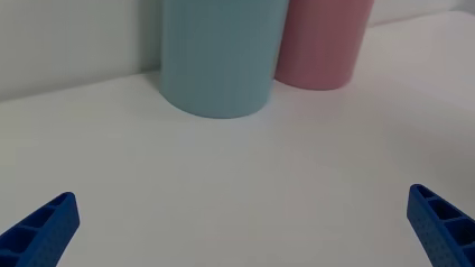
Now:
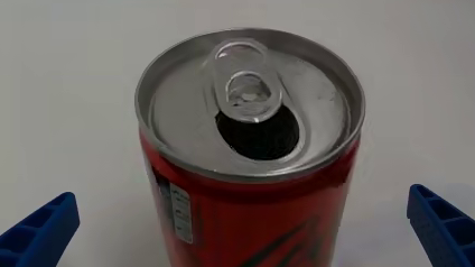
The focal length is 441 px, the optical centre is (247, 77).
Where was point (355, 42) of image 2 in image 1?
[415, 251]
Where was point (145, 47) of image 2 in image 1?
[256, 222]
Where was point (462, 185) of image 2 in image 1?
out of view
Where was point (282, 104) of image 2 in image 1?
out of view
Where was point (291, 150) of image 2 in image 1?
out of view
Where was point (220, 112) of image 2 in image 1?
out of view
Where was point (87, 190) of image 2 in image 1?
out of view
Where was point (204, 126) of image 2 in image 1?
out of view
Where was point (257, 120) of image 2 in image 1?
out of view
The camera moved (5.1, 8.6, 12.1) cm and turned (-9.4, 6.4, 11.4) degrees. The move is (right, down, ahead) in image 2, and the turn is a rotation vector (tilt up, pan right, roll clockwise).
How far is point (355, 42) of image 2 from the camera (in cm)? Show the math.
Match in image 1: (415, 251)
Lens distortion: small
With the camera's turn undone = (415, 251) rotated by (9.4, -6.4, -11.4) degrees = (377, 139)
Shift in y = 139 - 42 = 97 px
Pixels from centre = 139 - 77 = 62 px
Depth = (focal length · move down - pixels from centre · move ahead) / shift = (441 · 8.6 - 62 · 12.1) / 97 = (3792.6 - 750.2) / 97 = 3042.4 / 97 = 31.4 cm
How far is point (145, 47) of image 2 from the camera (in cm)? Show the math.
Match in image 1: (256, 222)
Lens distortion: small
With the camera's turn undone = (256, 222) rotated by (9.4, -6.4, -11.4) degrees = (228, 146)
Shift in y = 146 - 47 = 99 px
Pixels from centre = 146 - 77 = 69 px
Depth = (focal length · move down - pixels from centre · move ahead) / shift = (441 · 8.6 - 69 · 12.1) / 99 = (3792.6 - 834.9) / 99 = 2957.7 / 99 = 29.9 cm
